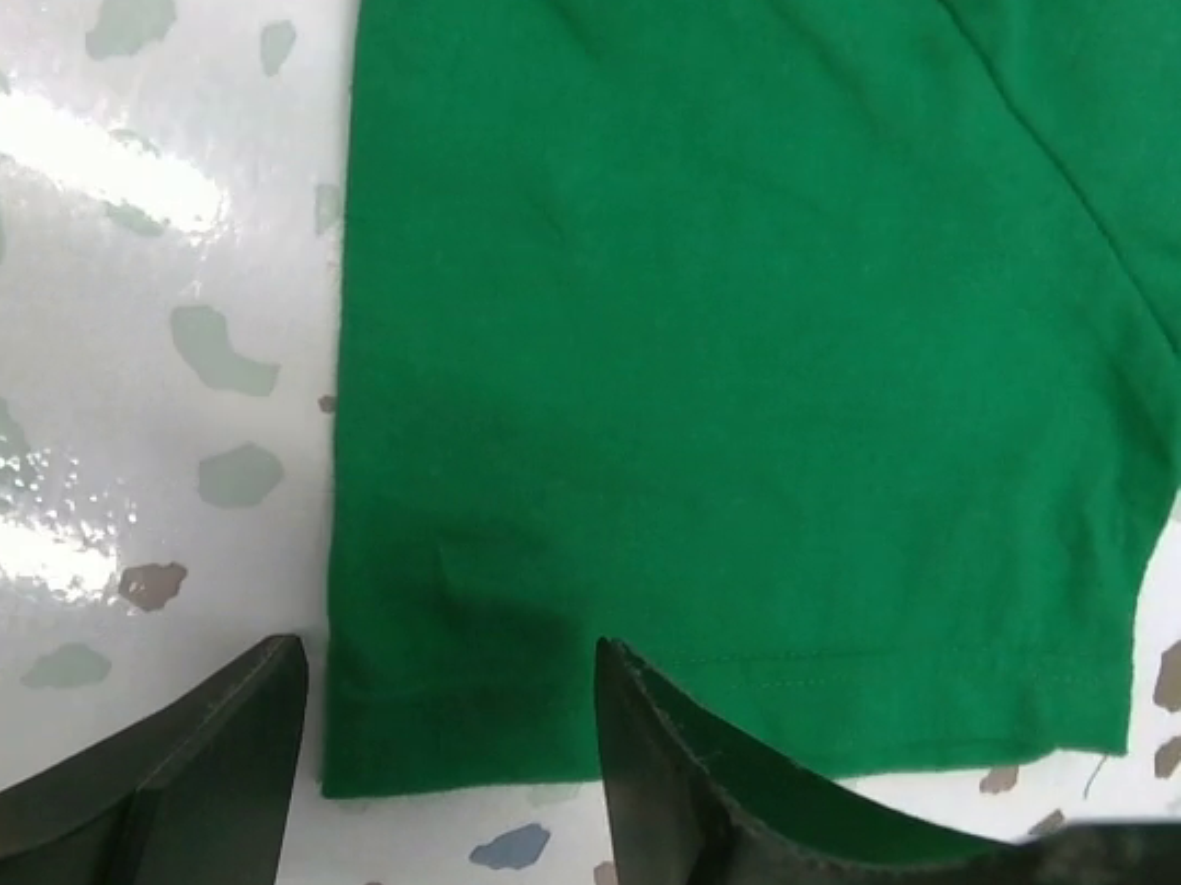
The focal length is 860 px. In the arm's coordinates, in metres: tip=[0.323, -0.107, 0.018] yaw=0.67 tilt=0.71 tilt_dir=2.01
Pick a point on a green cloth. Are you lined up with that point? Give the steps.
Green cloth: pixel (765, 296)
Where the gripper would land if lowered straight down: (439, 644)
Gap right in the picture ≈ 0.060 m
Gap up in the picture ≈ 0.064 m
Picture right, in the arm's axes = (cos(yaw), sin(yaw)) = (cos(0.67), sin(0.67)) = (0.784, 0.621)
Picture up, in the arm's axes = (-sin(yaw), cos(yaw)) = (-0.621, 0.784)
Move = gap right × picture right + gap up × picture up = 0.060 × (0.784, 0.621) + 0.064 × (-0.621, 0.784) = (0.007, 0.087) m
New position = tip + move = (0.323, -0.107) + (0.007, 0.087) = (0.330, -0.020) m
Distance to move = √(0.007² + 0.087²) = 0.087 m
Lined up (within 0.02 m)? 0.087 ≥ 0.02, so no
